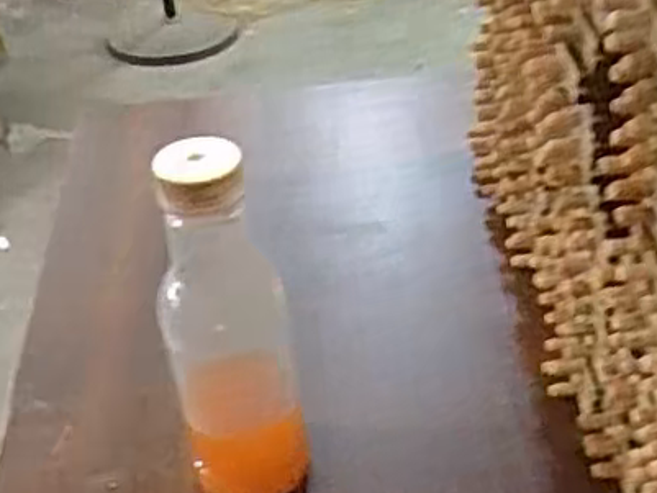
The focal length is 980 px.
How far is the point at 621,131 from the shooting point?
0.419m

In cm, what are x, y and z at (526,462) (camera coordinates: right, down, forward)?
(11.3, 12.4, 55.1)

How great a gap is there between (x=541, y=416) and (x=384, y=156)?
0.952 feet

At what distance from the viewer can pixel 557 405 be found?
574 millimetres

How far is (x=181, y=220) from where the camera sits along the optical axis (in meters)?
0.446

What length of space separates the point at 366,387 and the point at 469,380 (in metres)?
0.065

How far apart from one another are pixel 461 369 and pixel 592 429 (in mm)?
106

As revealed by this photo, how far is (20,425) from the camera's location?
0.614m

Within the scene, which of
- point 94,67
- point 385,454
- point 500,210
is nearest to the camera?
point 385,454

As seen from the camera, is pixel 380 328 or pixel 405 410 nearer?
pixel 405 410

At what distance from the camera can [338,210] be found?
2.428 ft

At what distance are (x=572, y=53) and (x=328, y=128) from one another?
40.9 centimetres

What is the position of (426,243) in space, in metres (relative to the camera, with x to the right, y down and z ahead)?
(0.073, -0.002, 0.724)

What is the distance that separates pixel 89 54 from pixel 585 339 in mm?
2336

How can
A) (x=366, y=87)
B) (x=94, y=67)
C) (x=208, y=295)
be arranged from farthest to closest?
1. (x=94, y=67)
2. (x=366, y=87)
3. (x=208, y=295)

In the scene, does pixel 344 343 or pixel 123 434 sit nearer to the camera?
pixel 123 434

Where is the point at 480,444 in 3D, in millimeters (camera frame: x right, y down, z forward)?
(90, 117, 571)

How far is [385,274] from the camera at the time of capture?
704 mm

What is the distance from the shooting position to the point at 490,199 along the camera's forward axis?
0.728m

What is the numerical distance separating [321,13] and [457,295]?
208.2 centimetres

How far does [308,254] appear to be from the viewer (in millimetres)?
705

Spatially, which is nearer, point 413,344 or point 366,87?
point 413,344

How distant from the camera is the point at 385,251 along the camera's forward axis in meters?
0.717
